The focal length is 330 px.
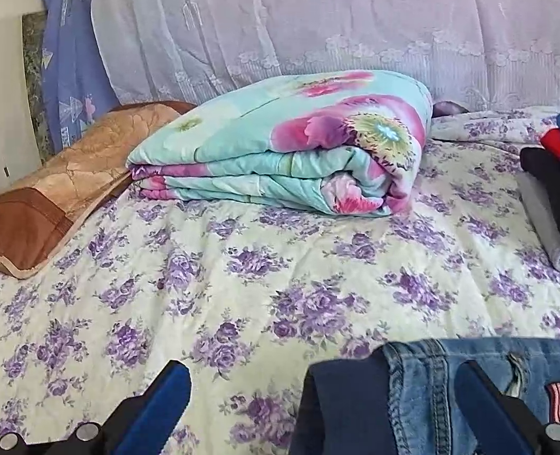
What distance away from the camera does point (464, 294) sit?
244 millimetres

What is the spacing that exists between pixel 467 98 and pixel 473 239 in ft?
1.479

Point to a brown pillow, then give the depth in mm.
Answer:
(51, 202), 430 mm

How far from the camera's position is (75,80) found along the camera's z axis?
0.964m

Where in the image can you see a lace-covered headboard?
(378, 7)

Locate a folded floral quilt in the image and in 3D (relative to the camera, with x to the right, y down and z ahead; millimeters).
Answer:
(283, 149), at (3, -93, 381)

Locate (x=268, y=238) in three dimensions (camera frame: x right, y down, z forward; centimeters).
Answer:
(-1.3, 1.2, 34.8)

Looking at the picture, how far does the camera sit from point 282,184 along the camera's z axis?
39.2 centimetres

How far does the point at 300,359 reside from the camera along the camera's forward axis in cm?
21.0

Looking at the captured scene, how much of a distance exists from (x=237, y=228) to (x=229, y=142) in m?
0.124

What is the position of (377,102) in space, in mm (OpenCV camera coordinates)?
(131, -181, 421)

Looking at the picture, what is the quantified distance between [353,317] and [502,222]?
0.841 feet

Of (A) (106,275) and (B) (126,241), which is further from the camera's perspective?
(B) (126,241)

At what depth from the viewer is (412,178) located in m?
0.339

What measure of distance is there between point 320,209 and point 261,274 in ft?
0.375

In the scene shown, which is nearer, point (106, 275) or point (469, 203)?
point (106, 275)

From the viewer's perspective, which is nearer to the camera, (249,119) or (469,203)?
(469,203)

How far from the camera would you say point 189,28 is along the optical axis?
69.9 cm

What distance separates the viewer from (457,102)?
23.63 inches

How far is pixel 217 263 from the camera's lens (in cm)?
31.4
